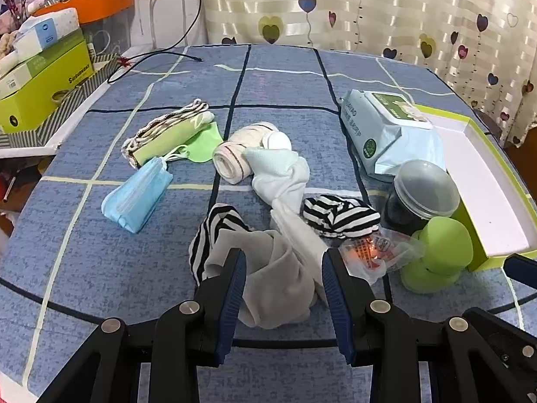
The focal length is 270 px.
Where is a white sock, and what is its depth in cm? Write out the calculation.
Location: (283, 182)
Opposite edges: (266, 203), (280, 148)
Size in pixels = sqrt((280 - 266)^2 + (203 - 148)^2) = 57 px
Physical size ≈ 5.2 cm
Depth = focal length * physical size / size in pixels = 270 * 5.2 / 57 = 24.6 cm
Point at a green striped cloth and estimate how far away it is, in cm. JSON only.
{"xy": [170, 135], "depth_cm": 27.9}
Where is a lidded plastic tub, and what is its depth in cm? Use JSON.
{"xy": [424, 196], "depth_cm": 21.8}
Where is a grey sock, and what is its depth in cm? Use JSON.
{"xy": [278, 280], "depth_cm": 14.9}
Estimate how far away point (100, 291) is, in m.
0.19
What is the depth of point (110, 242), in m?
0.22
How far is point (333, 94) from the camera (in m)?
0.44
